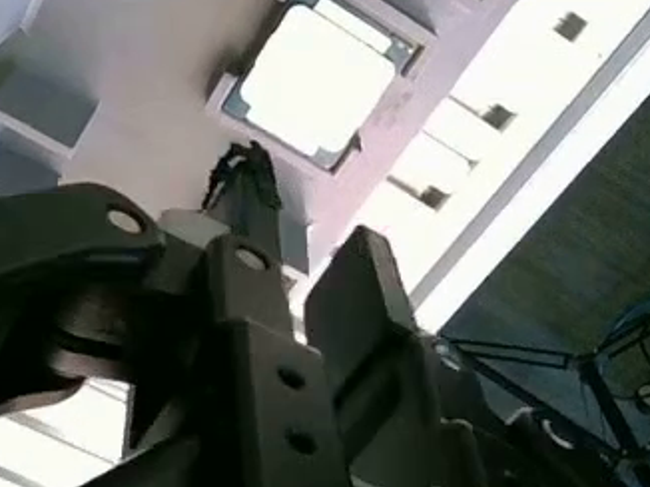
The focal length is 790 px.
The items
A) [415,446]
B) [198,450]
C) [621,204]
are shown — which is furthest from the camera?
[621,204]

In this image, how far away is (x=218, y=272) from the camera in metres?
0.111

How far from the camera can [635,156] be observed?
125.1 cm

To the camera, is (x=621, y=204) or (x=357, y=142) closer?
(x=357, y=142)

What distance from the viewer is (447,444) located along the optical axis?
104 mm

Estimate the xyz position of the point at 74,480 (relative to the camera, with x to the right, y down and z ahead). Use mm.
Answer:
(-129, 122, 392)

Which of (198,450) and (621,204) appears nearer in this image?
(198,450)

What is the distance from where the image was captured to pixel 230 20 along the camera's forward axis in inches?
11.03

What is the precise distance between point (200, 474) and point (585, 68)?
0.857 feet

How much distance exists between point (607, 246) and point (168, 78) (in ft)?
3.805

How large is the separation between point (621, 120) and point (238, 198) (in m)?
0.209

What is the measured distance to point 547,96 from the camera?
307mm

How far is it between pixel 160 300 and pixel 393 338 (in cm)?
4.0

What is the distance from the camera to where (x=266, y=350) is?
3.77 inches

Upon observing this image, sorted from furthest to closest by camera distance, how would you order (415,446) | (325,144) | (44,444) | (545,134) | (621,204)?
1. (621,204)
2. (44,444)
3. (545,134)
4. (325,144)
5. (415,446)

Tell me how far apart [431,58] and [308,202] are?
0.071 meters

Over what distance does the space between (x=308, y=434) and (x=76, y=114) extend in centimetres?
22.3

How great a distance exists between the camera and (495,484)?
94mm

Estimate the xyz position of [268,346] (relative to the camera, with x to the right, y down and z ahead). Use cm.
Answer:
(-0.7, 1.3, 9.6)

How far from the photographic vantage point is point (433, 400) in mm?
114

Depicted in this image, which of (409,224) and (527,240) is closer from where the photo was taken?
(409,224)

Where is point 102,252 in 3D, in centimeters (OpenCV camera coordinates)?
(-3.0, 0.1, 10.3)

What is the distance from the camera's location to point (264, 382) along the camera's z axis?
0.090 metres
